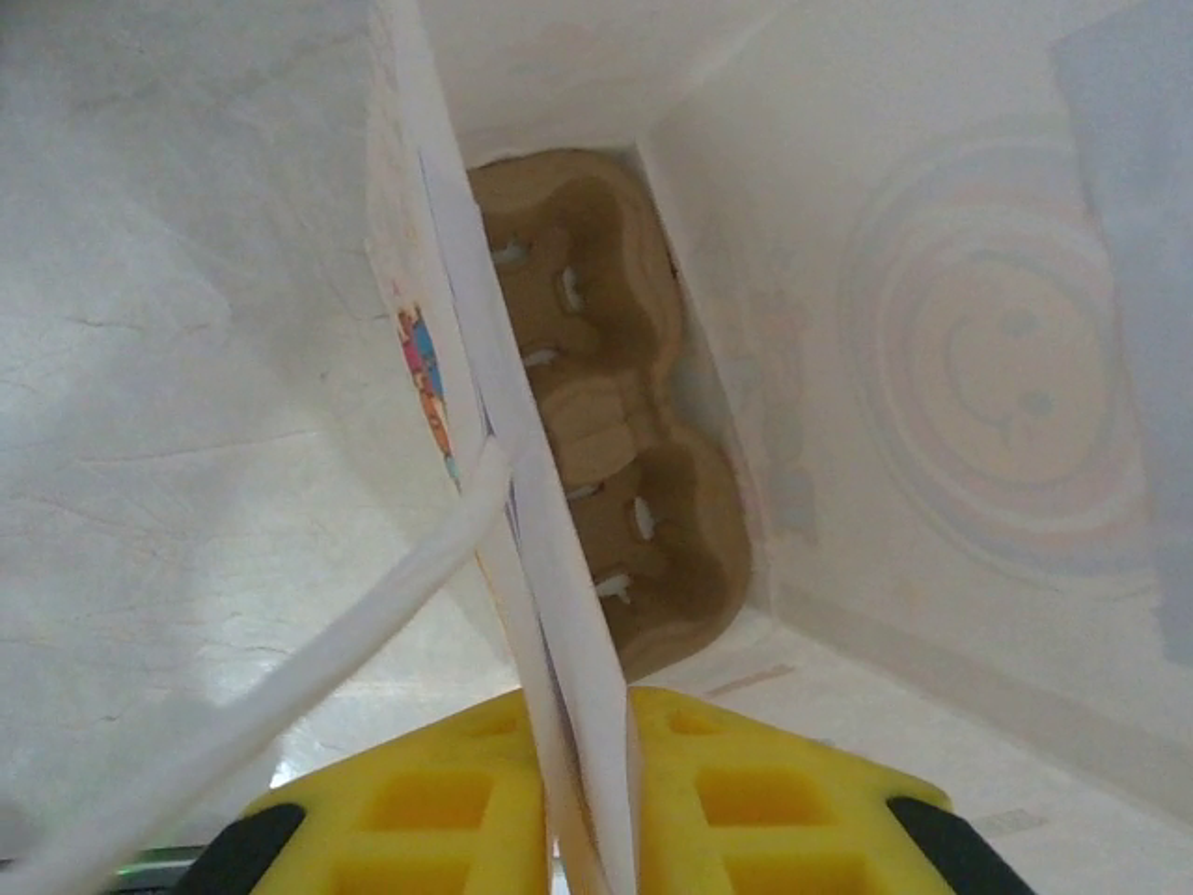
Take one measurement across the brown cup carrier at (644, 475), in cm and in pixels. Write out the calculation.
Physical size: about 21.4 cm
Edge pixels: (551, 153), (695, 651)
Size in the image = sqrt((695 - 551)^2 + (651 - 153)^2) = 518 px
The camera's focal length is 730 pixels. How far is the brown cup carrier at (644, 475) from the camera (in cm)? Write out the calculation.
Distance from the camera = focal length * physical size / size in the image = 730 * 21.4 / 518 = 30.2 cm
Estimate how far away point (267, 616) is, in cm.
30.5
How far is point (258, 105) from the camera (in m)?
0.292
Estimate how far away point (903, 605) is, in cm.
26.1
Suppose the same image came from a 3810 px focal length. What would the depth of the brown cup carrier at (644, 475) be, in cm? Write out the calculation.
Distance from the camera = focal length * physical size / size in the image = 3810 * 21.4 / 518 = 157.4 cm
